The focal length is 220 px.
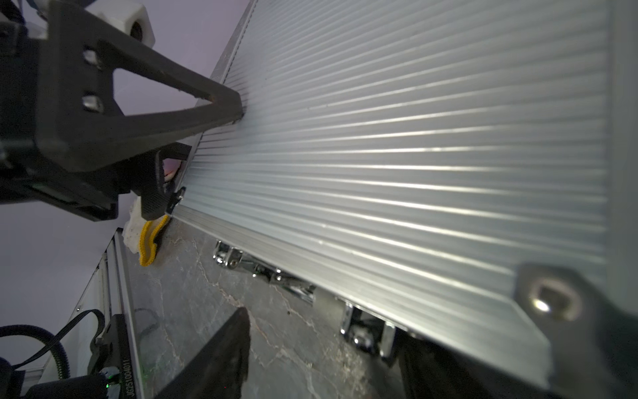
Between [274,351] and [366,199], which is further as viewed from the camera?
[274,351]

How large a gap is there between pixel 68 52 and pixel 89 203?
0.267 ft

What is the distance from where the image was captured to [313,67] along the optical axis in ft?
0.375

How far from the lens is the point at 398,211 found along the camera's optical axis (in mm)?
63

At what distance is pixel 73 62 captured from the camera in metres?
0.088

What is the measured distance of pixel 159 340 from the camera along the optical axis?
0.741ft

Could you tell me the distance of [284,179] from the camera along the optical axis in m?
0.098

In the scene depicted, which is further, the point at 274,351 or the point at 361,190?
the point at 274,351

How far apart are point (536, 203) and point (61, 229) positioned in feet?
2.026

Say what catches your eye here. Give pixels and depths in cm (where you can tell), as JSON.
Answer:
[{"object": "yellow cuff", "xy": [148, 248], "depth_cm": 29.1}, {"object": "chrome latch", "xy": [362, 332]}]

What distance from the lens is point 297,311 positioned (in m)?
0.139

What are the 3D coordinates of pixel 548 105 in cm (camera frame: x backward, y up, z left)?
(-5.1, 1.9, -5.3)

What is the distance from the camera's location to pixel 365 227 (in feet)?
0.222

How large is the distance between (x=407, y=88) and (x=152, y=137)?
11.1cm

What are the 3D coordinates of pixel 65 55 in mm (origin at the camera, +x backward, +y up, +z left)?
(-86, 50, 99)

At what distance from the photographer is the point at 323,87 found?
104 millimetres

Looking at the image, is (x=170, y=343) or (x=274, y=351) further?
(x=170, y=343)

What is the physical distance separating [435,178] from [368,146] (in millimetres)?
25
